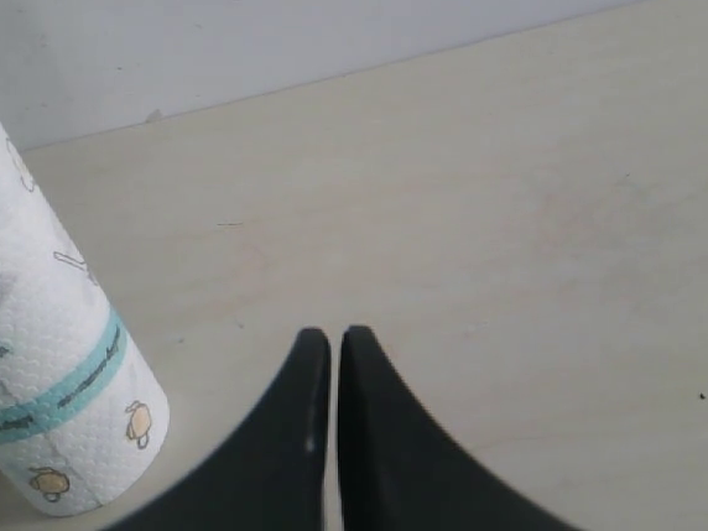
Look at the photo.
what depth is the paper towel roll at
Use inches.
=> ~11 in
Up-down offset from the TCP line to the paper towel roll, per the wrist camera? Use inches.
=> Down 4 in
Is it a move to the right to line the TCP up with the paper towel roll?
=> No
